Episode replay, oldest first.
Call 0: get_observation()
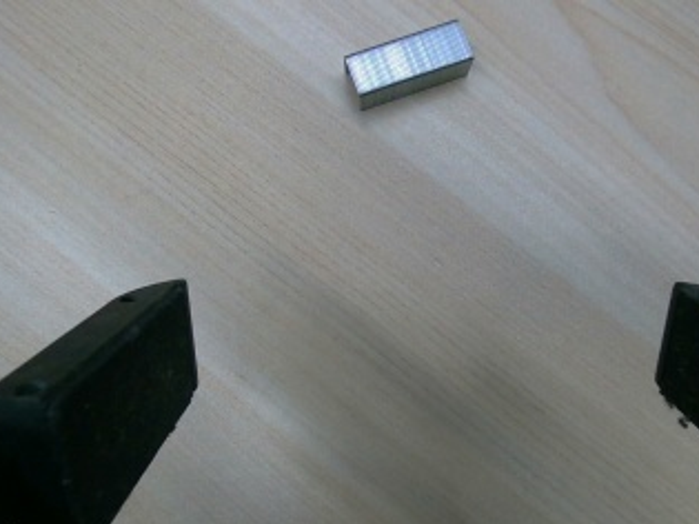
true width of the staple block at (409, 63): 1.5cm
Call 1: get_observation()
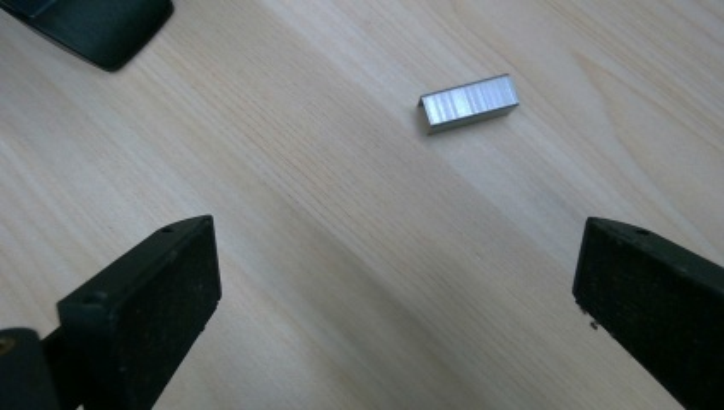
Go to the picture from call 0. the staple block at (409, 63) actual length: 3.5cm
